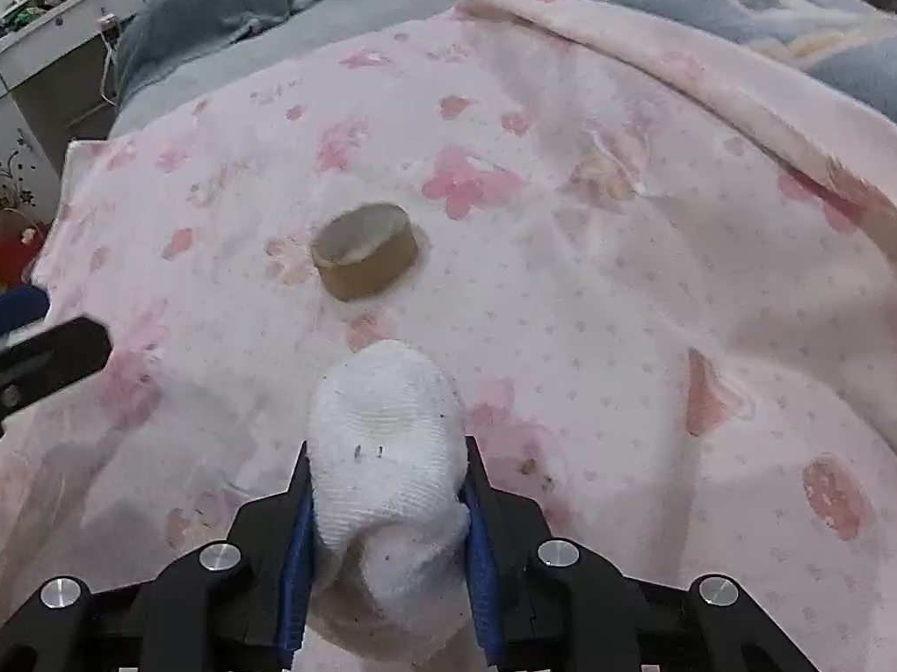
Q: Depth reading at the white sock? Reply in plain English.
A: 9.9 cm from the camera.
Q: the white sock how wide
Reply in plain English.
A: Probably around 2.6 cm.
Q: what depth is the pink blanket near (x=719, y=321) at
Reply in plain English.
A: Somewhere near 17.1 cm.
